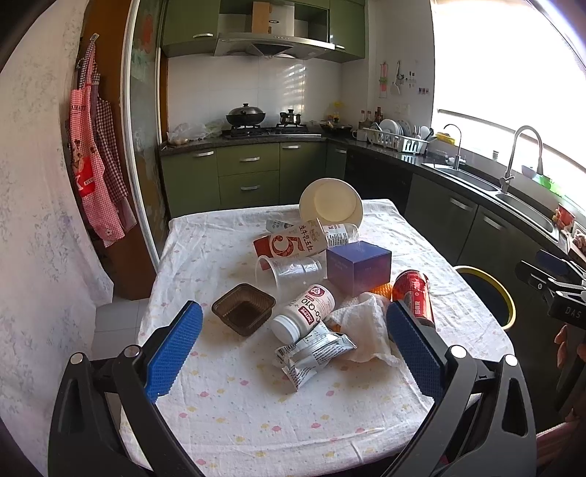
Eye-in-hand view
From where the picture was taken, the cloth-covered table at column 234, row 410 is about 187 mm away.
Of the two, the purple box at column 358, row 268 and the silver wrapper at column 311, row 352, the one nearest the camera is the silver wrapper.
From the camera's viewpoint, the closer of the milk carton at column 289, row 242 and the crumpled tissue at column 366, row 327 is the crumpled tissue.
Weighing the white pill bottle at column 304, row 312 against the brown plastic tray at column 243, row 308 for camera distance, the nearer is the white pill bottle.
Along the camera's viewing axis, pixel column 222, row 167 is 1482 mm out.
Measured in 3D, the distance from the white pill bottle at column 304, row 312 to the brown plastic tray at column 243, row 308 is 101 mm.
The Euclidean distance from the purple box at column 358, row 268 to pixel column 222, row 167 measures 1428 mm.
Of pixel column 233, row 399 and pixel column 464, row 189, the more distant from the viewpoint is pixel column 464, row 189.
